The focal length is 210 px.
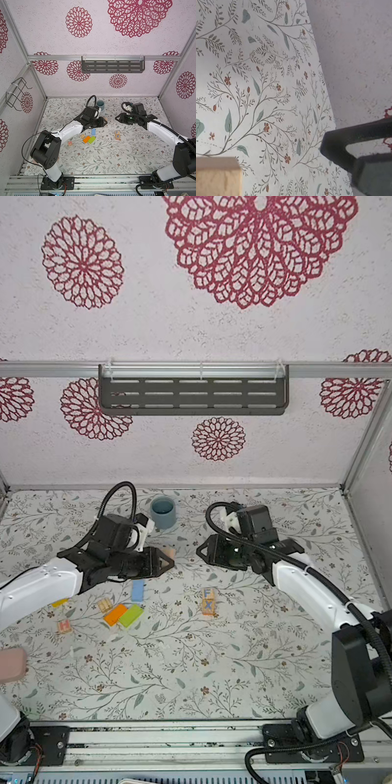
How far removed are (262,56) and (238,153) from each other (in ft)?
0.602

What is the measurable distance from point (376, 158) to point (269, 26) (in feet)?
1.232

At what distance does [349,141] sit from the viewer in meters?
0.166

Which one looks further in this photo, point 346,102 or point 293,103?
point 346,102

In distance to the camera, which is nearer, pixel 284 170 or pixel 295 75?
pixel 284 170

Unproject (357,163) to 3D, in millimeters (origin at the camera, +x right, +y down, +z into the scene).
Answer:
(29, 31, 124)

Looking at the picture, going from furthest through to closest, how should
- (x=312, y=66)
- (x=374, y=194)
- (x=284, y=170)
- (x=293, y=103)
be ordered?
1. (x=312, y=66)
2. (x=293, y=103)
3. (x=284, y=170)
4. (x=374, y=194)

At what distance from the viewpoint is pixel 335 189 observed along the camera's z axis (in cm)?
56.3

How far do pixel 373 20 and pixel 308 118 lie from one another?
11.22 inches

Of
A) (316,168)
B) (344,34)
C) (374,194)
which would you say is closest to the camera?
(374,194)

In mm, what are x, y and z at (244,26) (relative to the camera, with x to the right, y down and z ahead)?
(-84, -115, 379)

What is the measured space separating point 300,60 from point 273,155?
242 mm

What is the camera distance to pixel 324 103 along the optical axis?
1.990 ft

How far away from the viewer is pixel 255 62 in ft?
1.260

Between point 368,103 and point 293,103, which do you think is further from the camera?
point 368,103

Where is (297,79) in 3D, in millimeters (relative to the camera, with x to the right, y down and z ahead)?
(3, -37, 508)

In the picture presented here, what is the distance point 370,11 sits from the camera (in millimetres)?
648

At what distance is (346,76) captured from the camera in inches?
27.03

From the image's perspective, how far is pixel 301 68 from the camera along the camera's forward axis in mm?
534

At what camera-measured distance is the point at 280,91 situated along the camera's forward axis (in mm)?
437

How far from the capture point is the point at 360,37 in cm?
66.2

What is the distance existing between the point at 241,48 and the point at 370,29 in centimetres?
39.3

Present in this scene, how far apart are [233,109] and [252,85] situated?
0.068 metres
